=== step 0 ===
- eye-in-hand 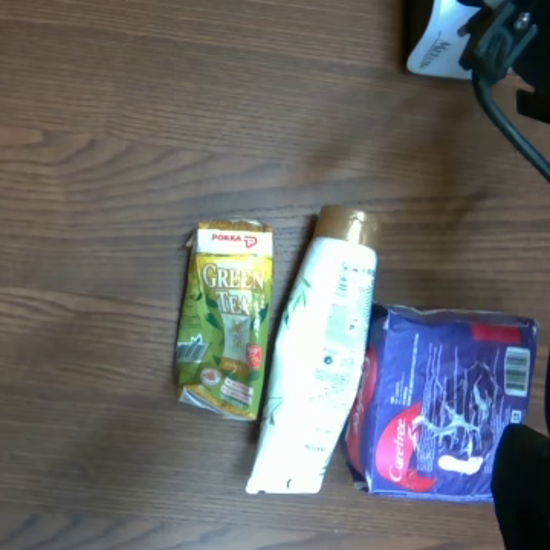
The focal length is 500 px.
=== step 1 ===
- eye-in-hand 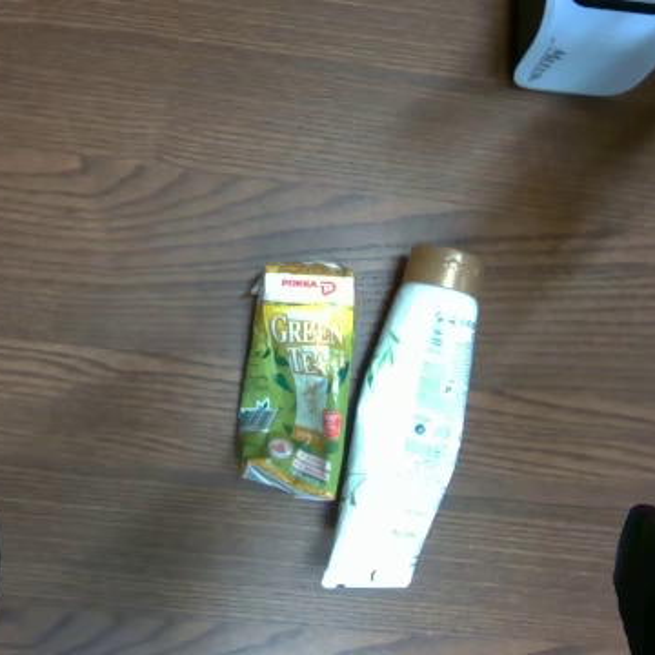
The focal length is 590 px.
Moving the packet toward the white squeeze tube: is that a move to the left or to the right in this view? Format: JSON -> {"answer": "right"}
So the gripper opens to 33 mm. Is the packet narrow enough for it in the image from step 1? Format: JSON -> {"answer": false}
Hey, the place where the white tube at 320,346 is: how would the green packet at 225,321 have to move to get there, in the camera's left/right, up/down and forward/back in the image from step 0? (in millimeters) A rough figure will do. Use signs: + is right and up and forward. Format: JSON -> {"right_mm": 68, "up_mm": -19, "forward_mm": 15}
